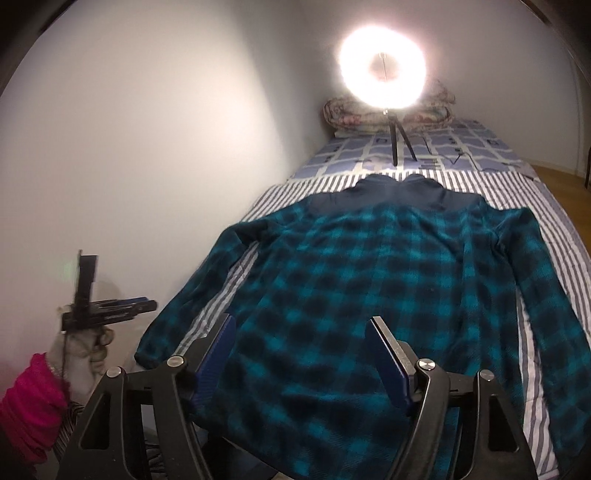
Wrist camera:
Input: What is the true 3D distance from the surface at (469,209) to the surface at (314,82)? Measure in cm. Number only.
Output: 122.4
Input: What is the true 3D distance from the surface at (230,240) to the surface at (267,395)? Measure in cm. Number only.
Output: 36.5
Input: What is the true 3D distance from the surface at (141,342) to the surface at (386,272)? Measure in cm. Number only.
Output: 51.7
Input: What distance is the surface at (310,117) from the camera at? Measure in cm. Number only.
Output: 107.2
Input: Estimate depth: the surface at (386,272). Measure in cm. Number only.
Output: 35.0
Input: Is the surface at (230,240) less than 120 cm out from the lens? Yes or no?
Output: Yes
